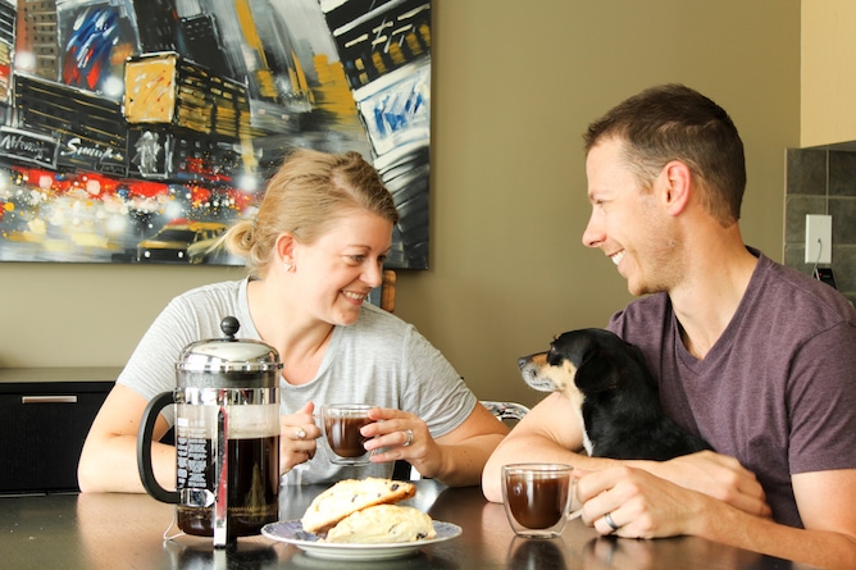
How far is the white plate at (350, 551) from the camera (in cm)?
117.3
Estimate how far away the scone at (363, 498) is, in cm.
121.6
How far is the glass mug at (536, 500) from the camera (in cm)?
129.3
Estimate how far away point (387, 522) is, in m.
1.172
